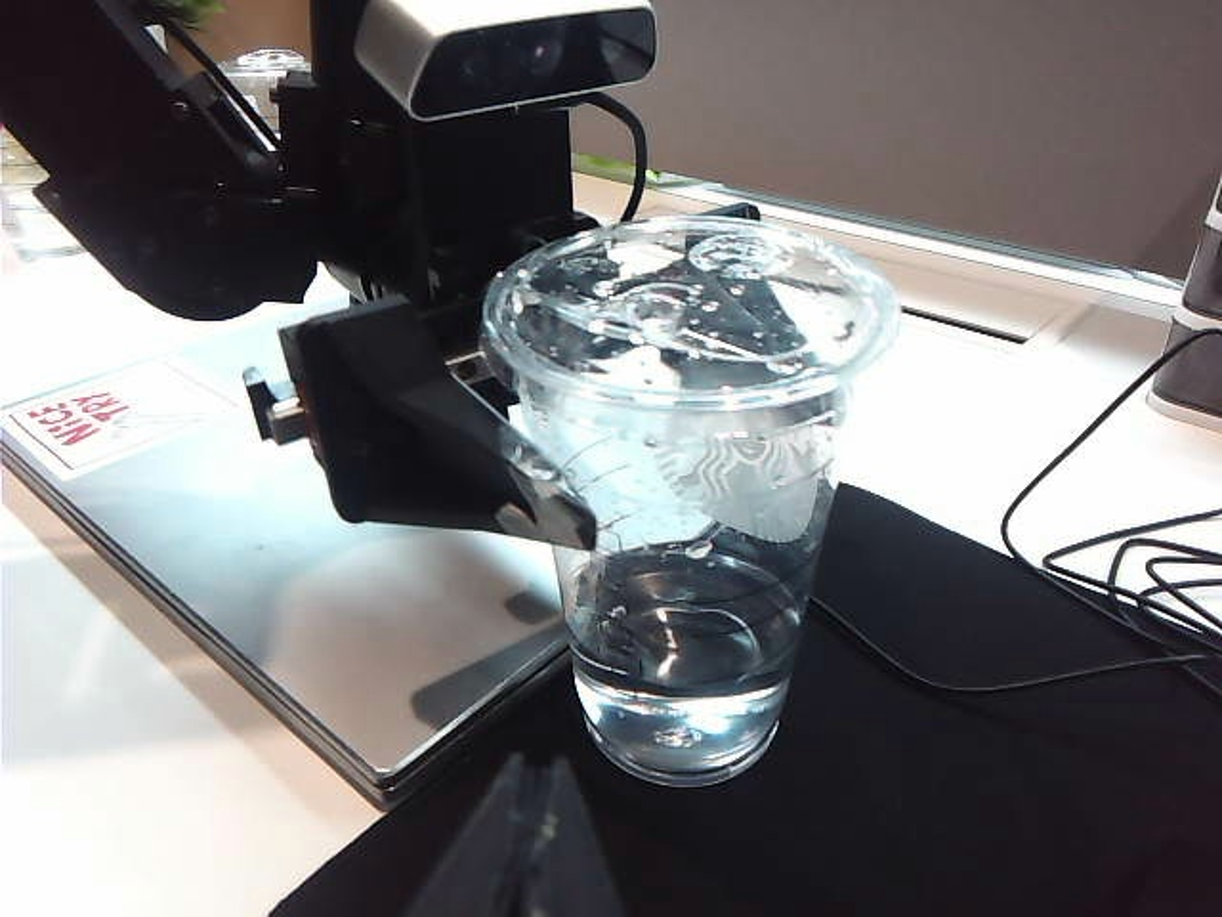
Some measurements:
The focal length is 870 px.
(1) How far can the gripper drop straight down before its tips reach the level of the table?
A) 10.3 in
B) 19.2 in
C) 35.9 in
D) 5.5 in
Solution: D
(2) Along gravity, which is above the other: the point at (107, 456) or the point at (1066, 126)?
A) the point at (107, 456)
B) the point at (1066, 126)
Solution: B
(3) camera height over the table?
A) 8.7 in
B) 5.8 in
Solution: A
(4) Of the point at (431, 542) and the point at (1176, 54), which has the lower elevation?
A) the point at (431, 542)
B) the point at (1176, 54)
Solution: A
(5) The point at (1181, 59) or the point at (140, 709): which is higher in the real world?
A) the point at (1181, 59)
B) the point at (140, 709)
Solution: A
